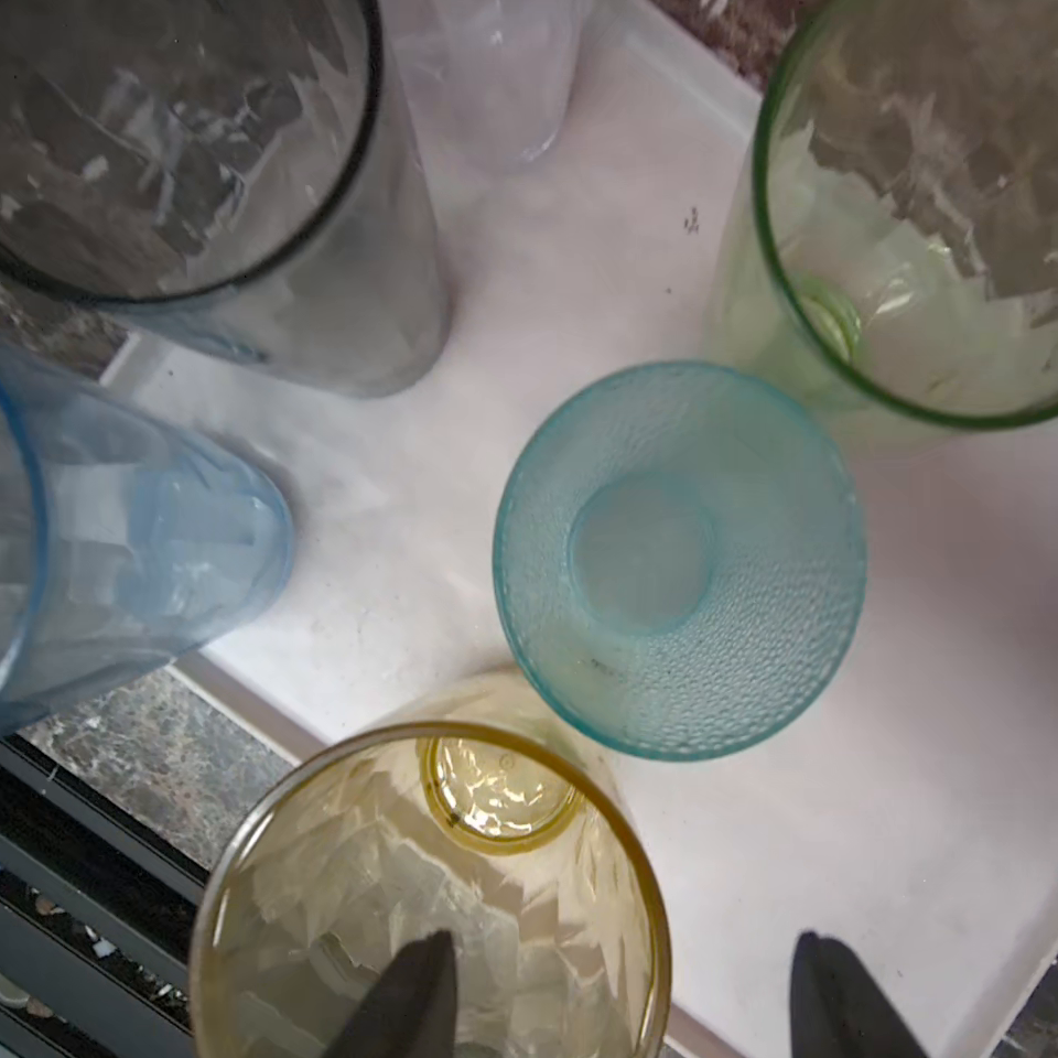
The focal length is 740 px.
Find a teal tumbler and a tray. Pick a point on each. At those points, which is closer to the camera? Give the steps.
Teal tumbler: at (679, 558), depth ≈ 15.5 cm
Tray: at (999, 673), depth ≈ 27.7 cm
Compare the depths: 15.5 < 27.7
Answer: teal tumbler
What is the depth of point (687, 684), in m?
0.16
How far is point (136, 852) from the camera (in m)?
0.27
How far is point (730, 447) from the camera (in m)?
0.15
